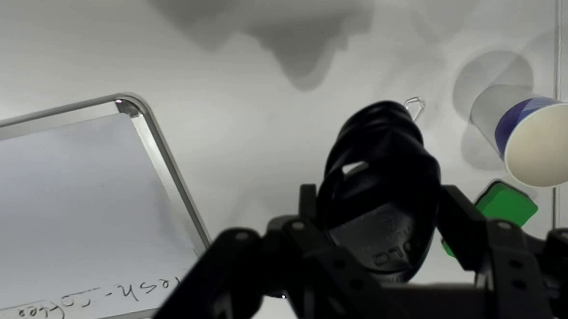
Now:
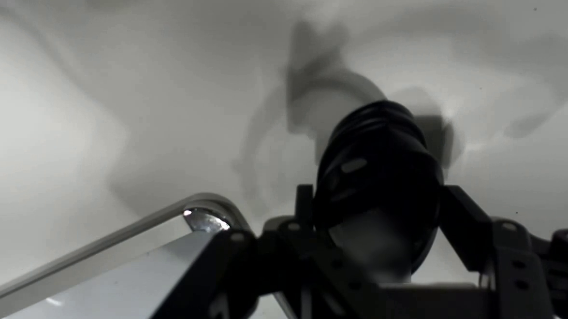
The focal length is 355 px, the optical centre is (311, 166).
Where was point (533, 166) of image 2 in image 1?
[315, 117]
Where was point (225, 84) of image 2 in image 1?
[145, 31]
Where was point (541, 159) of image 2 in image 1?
[319, 114]
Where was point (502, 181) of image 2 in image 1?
[297, 121]
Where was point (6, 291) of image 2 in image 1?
out of view
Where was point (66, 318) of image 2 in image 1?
[24, 152]
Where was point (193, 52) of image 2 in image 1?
[128, 7]
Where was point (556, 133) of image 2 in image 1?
[327, 101]
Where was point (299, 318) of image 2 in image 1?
on the gripper
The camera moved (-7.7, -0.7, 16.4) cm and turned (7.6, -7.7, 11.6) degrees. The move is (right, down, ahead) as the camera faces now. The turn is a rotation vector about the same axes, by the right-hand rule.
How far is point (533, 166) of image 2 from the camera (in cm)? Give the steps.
Same point in image 1: (315, 117)
Lens distortion: small
Without the rotation = (315, 117) rotated by (-7.6, 7.7, -11.6) degrees = (357, 159)
Shift in x = 357 - 533 = -176 px
Pixels from centre = 357 - 311 = 46 px
Depth = (focal length · move right - pixels from centre · move ahead) / shift = (355 · (-7.7) - 46 · 16.4) / (-176) = (-2733.5 - 754.4) / (-176) = -3487.9 / (-176) = 19.8 cm
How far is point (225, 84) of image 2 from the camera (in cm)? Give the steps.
Same point in image 1: (145, 31)
Lens distortion: small
Without the rotation = (145, 31) rotated by (-7.6, 7.7, -11.6) degrees = (187, 116)
Shift in x = 187 - 225 = -38 px
Pixels from centre = 187 - 311 = -124 px
Depth = (focal length · move right - pixels from centre · move ahead) / shift = (355 · (-7.7) - (-124) · 16.4) / (-38) = (-2733.5 - (-2033.6)) / (-38) = -699.9 / (-38) = 18.4 cm
